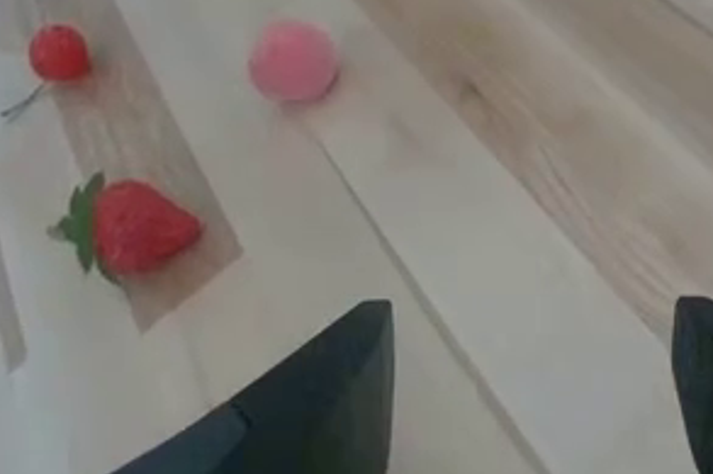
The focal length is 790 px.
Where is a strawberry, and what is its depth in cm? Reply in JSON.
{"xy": [130, 227], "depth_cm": 27.0}
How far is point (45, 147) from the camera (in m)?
0.35
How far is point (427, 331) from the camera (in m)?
0.23
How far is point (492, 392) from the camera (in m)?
0.22
